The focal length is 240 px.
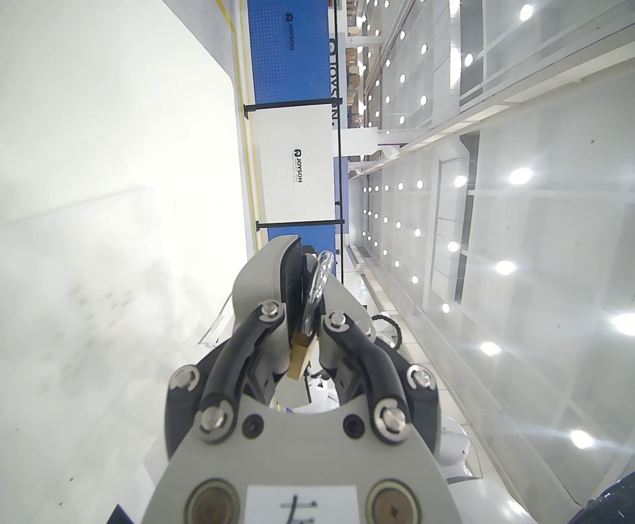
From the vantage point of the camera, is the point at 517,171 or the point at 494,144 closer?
the point at 517,171

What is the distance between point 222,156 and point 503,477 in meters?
6.625

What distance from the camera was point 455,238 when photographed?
5206mm

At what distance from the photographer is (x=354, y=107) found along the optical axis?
22.791ft

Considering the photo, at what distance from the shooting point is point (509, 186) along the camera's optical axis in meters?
3.963

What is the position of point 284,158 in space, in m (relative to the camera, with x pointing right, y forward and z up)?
(-0.275, 2.714, 1.203)

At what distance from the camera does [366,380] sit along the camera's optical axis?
2.83 inches

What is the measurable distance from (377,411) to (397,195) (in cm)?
793.8

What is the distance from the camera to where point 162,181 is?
0.326m

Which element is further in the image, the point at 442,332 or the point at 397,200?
the point at 397,200

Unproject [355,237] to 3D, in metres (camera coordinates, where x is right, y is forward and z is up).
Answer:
(1.616, 8.081, 0.854)

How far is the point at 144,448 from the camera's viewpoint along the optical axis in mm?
289

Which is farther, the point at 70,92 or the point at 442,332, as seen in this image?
the point at 442,332

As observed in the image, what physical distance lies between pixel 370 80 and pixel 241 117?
615.0cm

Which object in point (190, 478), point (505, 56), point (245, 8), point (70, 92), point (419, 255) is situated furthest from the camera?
point (419, 255)

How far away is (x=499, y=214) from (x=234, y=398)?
545.6cm

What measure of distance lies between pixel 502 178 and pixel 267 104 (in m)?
4.214

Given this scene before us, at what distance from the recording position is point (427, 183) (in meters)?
5.958

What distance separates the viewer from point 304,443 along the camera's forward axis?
5.7 centimetres

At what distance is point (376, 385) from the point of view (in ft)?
0.225

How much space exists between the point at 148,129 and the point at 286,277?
0.322m

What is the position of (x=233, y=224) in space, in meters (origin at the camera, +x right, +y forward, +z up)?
(-0.193, 0.609, 0.098)

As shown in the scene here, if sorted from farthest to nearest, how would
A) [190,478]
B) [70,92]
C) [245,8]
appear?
1. [245,8]
2. [70,92]
3. [190,478]
